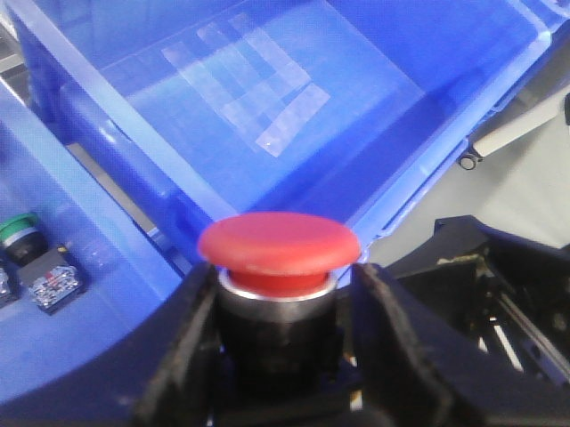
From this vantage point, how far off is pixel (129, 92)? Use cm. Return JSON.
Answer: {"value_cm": 47.0}
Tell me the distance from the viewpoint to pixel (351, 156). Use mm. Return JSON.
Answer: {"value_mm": 527}
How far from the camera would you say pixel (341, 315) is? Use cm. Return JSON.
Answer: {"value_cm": 12.3}
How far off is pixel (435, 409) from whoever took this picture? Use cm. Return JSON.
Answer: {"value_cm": 6.1}
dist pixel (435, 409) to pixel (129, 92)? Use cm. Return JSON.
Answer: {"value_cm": 47.1}
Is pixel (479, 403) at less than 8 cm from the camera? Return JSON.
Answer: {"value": true}
